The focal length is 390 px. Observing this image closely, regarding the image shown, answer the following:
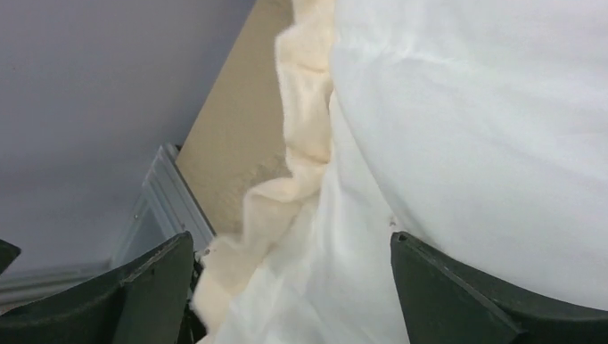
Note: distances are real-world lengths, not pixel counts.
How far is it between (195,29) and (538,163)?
47.7 centimetres

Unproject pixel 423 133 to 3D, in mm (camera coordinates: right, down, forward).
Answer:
(45, -15, 147)

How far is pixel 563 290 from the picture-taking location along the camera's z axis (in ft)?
0.360

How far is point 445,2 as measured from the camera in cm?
14.9

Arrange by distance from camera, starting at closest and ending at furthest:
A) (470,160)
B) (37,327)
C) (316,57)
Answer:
(37,327) < (470,160) < (316,57)

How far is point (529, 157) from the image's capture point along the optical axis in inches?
4.69

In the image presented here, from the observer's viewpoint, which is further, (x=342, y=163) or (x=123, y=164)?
(x=123, y=164)

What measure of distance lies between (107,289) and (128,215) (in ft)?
2.107

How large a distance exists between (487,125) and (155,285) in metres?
0.115

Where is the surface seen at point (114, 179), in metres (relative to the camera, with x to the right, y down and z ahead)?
(-0.297, 0.012, 0.600)

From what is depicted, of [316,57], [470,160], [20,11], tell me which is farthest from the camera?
[20,11]

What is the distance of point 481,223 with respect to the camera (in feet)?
0.420

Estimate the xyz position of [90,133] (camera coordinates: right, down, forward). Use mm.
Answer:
(-293, -53, 522)

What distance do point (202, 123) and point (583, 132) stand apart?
19.57 inches

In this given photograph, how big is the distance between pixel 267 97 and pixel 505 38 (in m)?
0.353

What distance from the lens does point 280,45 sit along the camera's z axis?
243mm

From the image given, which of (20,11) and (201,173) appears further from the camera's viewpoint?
(201,173)

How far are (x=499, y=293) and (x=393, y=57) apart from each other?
114mm

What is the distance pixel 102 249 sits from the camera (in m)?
0.689

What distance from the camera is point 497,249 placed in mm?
124

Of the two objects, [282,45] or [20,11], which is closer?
[282,45]

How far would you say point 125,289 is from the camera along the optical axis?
86 mm

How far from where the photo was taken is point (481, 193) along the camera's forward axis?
0.128 m
